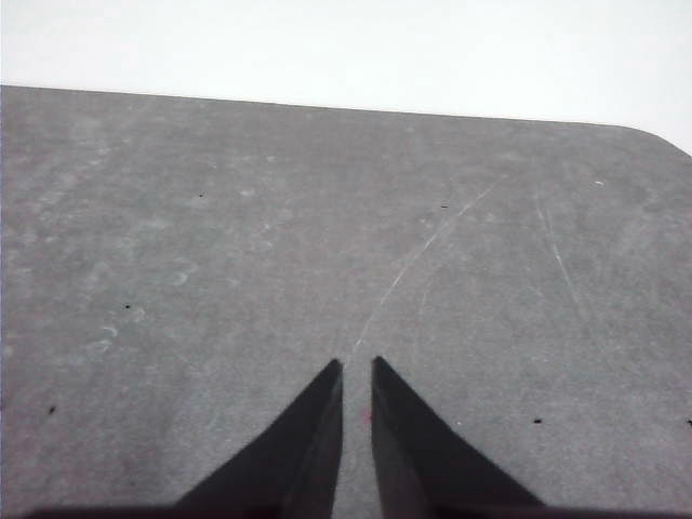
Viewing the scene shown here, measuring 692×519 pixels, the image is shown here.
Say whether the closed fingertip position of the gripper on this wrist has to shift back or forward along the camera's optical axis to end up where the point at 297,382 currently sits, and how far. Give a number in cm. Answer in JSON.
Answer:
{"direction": "forward", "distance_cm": 14.9}

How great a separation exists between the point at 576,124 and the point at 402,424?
2.491 feet

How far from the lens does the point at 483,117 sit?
71.3 centimetres

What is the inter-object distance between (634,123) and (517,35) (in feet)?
0.77

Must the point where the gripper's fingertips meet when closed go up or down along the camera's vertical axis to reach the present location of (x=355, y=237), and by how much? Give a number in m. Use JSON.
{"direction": "up", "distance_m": 0.047}

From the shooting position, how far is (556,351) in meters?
0.31

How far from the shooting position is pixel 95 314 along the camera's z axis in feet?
0.99

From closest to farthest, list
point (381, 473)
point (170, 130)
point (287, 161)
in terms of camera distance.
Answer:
1. point (381, 473)
2. point (287, 161)
3. point (170, 130)

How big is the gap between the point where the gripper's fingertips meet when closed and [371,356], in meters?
0.17

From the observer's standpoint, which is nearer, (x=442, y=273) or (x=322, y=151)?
(x=442, y=273)

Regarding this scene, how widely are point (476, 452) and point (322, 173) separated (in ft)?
1.47

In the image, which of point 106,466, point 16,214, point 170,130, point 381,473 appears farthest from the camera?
point 170,130

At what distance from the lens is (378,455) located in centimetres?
10.7

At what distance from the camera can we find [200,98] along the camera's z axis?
0.67m

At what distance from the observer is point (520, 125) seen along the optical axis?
0.71 metres

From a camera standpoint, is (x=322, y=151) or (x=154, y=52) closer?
(x=322, y=151)

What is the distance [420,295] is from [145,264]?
0.20 meters

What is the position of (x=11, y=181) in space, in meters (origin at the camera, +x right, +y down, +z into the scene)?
(-0.302, -0.068, 0.430)

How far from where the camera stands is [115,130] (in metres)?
0.55

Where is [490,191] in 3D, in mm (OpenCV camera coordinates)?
(141, -69, 507)

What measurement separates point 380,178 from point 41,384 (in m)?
0.35

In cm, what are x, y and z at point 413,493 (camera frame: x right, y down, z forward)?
(0.9, 3.6, 7.4)

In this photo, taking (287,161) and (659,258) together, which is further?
(287,161)

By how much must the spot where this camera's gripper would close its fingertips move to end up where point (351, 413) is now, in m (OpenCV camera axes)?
(-0.002, 0.052, 0.134)

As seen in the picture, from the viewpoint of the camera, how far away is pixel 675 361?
1.034ft

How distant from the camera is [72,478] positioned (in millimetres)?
214

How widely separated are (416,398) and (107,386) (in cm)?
21.6
